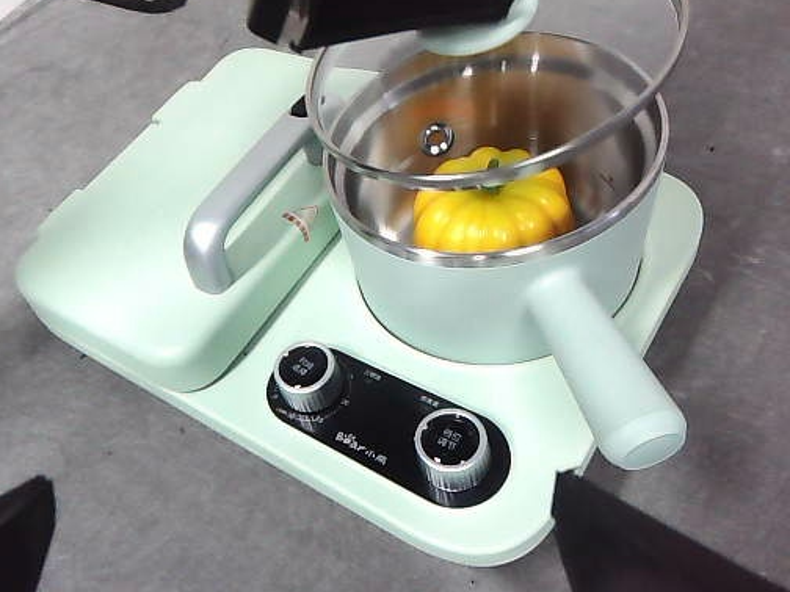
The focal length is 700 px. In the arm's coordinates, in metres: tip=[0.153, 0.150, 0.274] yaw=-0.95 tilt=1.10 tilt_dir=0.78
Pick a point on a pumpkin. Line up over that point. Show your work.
Pumpkin: at (492, 205)
Going straight down, the gripper lands: below the image
Error right in the image ≈ 0.056 m
Error up in the image ≈ 0.218 m
Image right, in the arm's axes = (cos(yaw), sin(yaw)) = (cos(-0.95), sin(-0.95)) = (0.582, -0.813)
Image up, in the arm's axes = (-sin(yaw), cos(yaw)) = (0.813, 0.582)
Move = error right * image right + error up * image up = 0.056 * (0.582, -0.813) + 0.218 * (0.813, 0.582) = (0.210, 0.081) m
Goal = tip + move = (0.153, 0.150) + (0.210, 0.081) = (0.363, 0.231) m
Length of the move = sqrt(0.210^2 + 0.081^2) = 0.225 m
Lined up before moving (within 0.02 m)? 0.225 >= 0.02, so no
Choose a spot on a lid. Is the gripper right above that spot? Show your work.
Lid: at (500, 72)
Going straight down, the gripper lands: below the image
Error right in the image ≈ 0.074 m
Error up in the image ≈ 0.284 m
Image right, in the arm's axes = (cos(yaw), sin(yaw)) = (cos(-0.95), sin(-0.95)) = (0.582, -0.813)
Image up, in the arm's axes = (-sin(yaw), cos(yaw)) = (0.813, 0.582)
Move = error right * image right + error up * image up = 0.074 * (0.582, -0.813) + 0.284 * (0.813, 0.582) = (0.274, 0.105) m
Goal = tip + move = (0.153, 0.150) + (0.274, 0.105) = (0.427, 0.255) m
Length of the move = sqrt(0.274^2 + 0.105^2) = 0.293 m
Lined up (within 0.02 m)? 0.293 >= 0.02, so no
